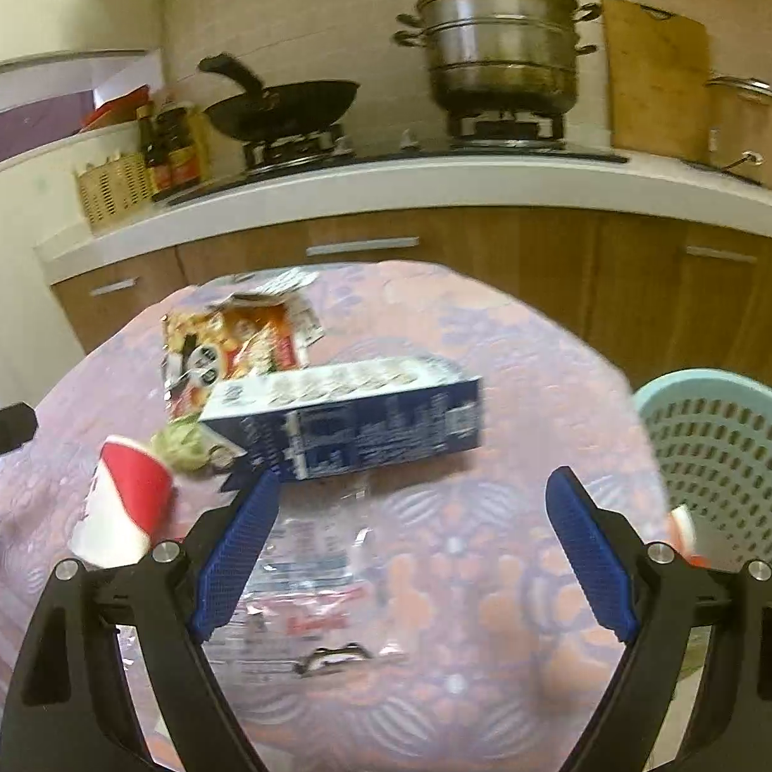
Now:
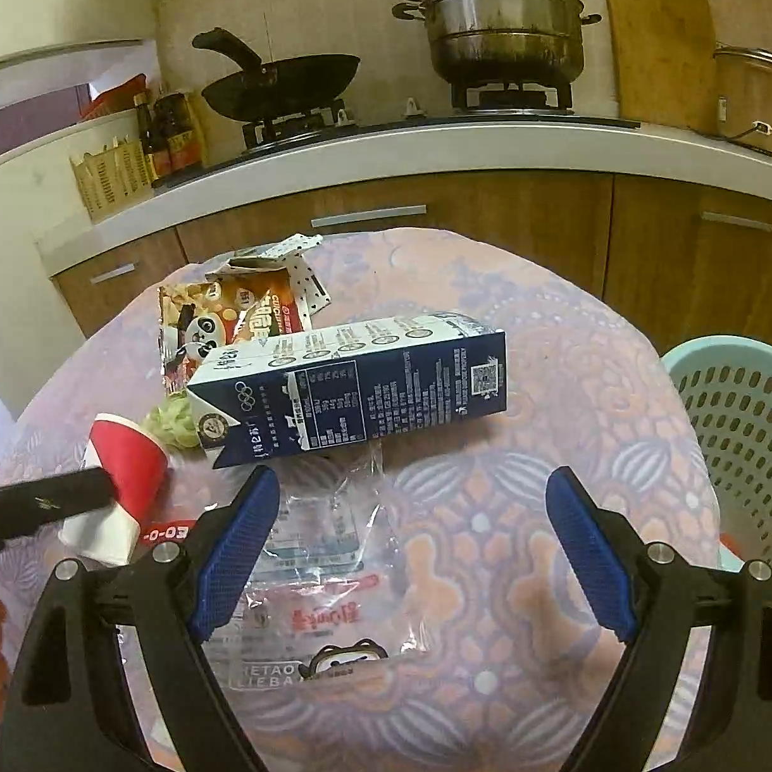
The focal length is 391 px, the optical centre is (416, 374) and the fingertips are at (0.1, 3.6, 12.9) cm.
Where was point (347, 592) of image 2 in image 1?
[337, 602]
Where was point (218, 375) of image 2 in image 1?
[227, 411]
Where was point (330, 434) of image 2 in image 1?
[325, 465]
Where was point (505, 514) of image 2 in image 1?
[475, 538]
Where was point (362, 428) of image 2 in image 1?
[352, 460]
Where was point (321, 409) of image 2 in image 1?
[316, 444]
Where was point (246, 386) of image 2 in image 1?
[252, 422]
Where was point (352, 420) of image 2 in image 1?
[344, 454]
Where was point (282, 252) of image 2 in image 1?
[281, 287]
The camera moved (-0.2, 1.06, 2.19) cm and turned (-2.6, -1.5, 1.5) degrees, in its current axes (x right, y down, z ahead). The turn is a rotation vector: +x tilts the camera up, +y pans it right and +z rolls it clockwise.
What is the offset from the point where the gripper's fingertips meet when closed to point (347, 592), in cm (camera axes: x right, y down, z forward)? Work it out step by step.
Same point in image 1: (337, 602)
Lens distortion: too large to triangulate
Estimated depth ~ 13.5 cm
Right of the camera ~ -2.7 cm
Down from the camera ~ 8.6 cm
Offset = (right, down, depth) - fingertips = (-2.7, 8.6, 13.5) - (0.1, 3.6, 12.9) = (-2.8, 5.0, 0.6) cm
Between the fingers? no
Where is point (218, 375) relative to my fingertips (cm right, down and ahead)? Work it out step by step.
Same point in image 1: (227, 411)
Lens distortion: noticeable, but triangulation still works here
Without the rotation = (227, 411) rotated by (2.6, 1.5, -1.5) degrees = (241, 398)
Disparity in x = 241 - 218 = 23 px
Pixels from centre = 241 - 416 = -175 px
Depth = (focal length * move right - pixels from centre * move ahead) / disparity = (391 * (-0.2) - (-175) * 2.19) / 23 = (-78.2 - (-383.25)) / 23 = 305.05 / 23 = 13.3 cm
Right of the camera ~ -7.4 cm
Down from the camera ~ 0.0 cm
Offset = (right, down, depth) - fingertips = (-7.4, 0.0, 13.3) - (0.1, 3.6, 12.9) = (-7.5, -3.6, 0.4) cm
Between the fingers? no
